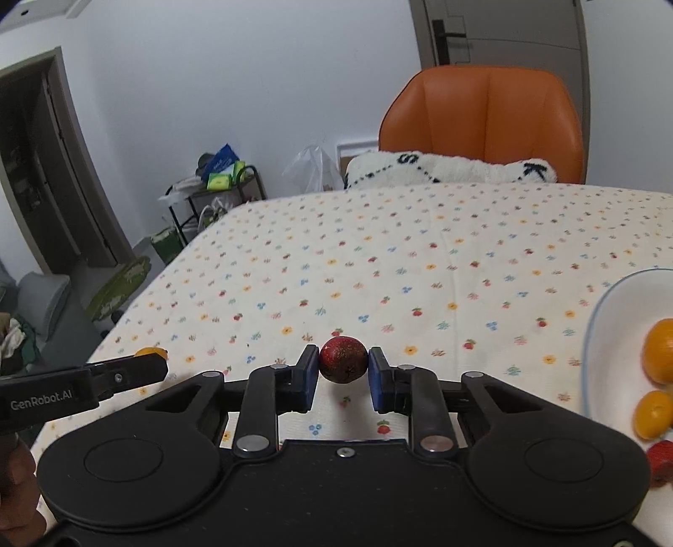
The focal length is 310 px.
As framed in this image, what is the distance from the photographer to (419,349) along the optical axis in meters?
0.191

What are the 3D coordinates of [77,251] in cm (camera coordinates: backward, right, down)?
(-246.5, -290.9, -27.8)

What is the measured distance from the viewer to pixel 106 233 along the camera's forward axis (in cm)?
211.4

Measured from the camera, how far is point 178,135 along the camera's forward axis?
1.718 meters

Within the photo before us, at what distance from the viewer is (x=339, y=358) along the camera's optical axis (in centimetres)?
13.2

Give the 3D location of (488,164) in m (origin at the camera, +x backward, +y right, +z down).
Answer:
(-0.578, 0.296, -0.235)

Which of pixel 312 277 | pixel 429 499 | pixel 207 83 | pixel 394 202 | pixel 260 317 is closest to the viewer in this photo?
pixel 429 499

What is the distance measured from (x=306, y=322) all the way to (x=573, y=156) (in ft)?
1.832

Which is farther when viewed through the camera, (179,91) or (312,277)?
(179,91)

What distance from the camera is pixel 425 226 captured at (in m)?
0.311

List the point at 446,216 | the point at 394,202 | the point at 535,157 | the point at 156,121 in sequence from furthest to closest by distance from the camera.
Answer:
the point at 156,121 → the point at 535,157 → the point at 394,202 → the point at 446,216

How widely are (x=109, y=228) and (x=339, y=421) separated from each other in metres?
2.813

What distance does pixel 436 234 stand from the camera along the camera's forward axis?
11.61 inches

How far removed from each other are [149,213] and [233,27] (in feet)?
5.304

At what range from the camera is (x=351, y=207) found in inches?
15.00

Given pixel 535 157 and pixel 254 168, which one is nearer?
pixel 535 157

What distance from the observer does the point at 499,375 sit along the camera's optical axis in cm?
16.1

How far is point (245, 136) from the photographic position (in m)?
1.660

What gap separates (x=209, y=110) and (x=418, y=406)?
6.648 feet

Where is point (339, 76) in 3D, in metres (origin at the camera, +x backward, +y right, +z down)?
(-1.357, -0.033, -1.017)

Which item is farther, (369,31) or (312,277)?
(369,31)

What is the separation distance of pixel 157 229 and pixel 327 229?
251.4 cm

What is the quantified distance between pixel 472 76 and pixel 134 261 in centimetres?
270.0
